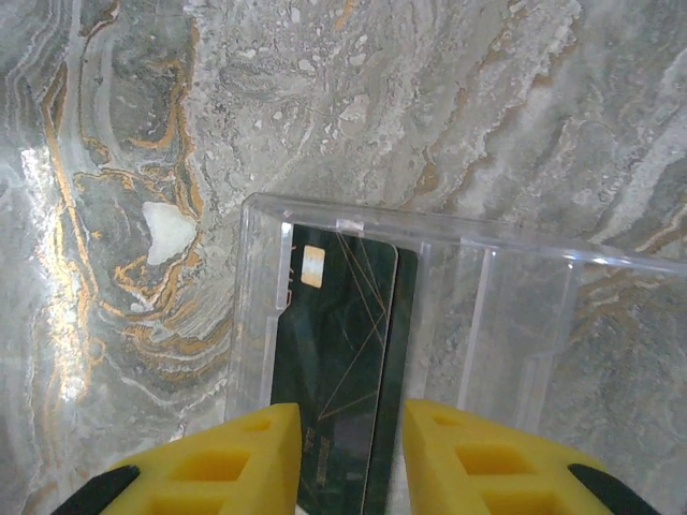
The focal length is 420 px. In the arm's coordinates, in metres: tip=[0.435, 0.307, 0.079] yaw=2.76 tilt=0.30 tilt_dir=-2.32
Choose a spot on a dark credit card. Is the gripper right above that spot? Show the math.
Dark credit card: at (333, 329)
Where the gripper would land: (341, 379)
Error right in the image ≈ -0.002 m
Error up in the image ≈ 0.012 m
Image right, in the arm's axes = (cos(yaw), sin(yaw)) = (cos(2.76), sin(2.76)) = (-0.928, 0.372)
Image up, in the arm's axes = (-sin(yaw), cos(yaw)) = (-0.372, -0.928)
Move = error right × image right + error up × image up = -0.002 × (-0.928, 0.372) + 0.012 × (-0.372, -0.928) = (-0.003, -0.012) m
New position = tip + move = (0.435, 0.307) + (-0.003, -0.012) = (0.432, 0.295) m
Distance to move = √((-0.003)² + (-0.012)²) = 0.012 m
Lined up (within 0.02 m)? 0.012 < 0.02, so yes
